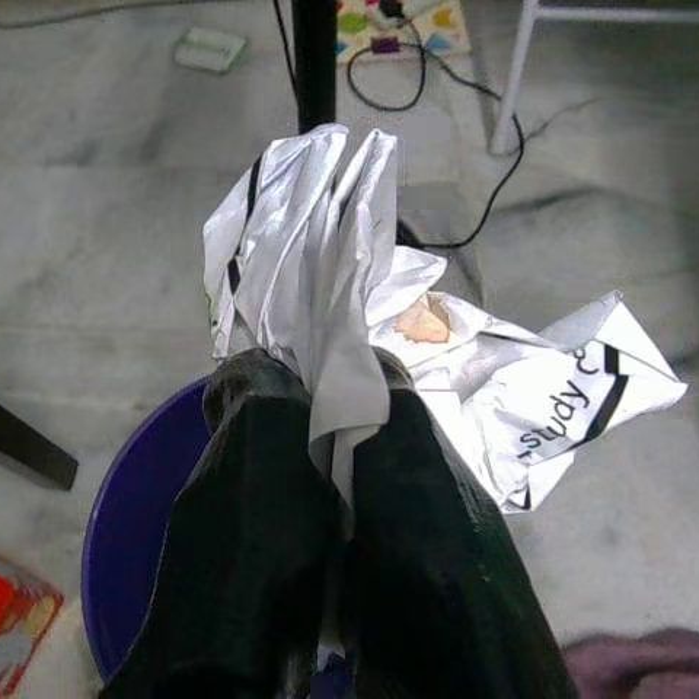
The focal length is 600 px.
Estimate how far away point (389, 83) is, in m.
0.938
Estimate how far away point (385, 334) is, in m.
0.112
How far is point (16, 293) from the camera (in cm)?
83.3
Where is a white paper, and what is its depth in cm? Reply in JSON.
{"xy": [310, 283], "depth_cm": 9.8}
